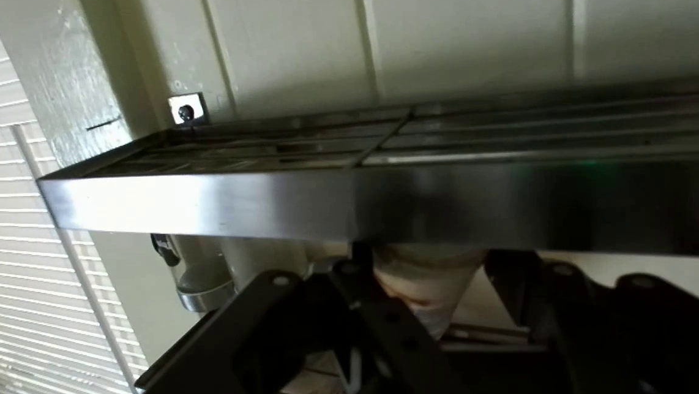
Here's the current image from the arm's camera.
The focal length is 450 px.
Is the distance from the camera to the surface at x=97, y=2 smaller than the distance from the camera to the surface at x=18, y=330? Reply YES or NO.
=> YES
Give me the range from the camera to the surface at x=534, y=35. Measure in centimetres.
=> 17.5 centimetres
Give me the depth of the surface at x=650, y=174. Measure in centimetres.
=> 10.1 centimetres
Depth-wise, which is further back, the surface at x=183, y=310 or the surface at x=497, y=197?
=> the surface at x=183, y=310
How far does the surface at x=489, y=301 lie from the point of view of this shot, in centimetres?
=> 23.5 centimetres
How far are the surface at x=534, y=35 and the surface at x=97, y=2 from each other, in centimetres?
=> 21.6 centimetres
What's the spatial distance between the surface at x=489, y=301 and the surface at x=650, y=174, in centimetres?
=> 14.6 centimetres
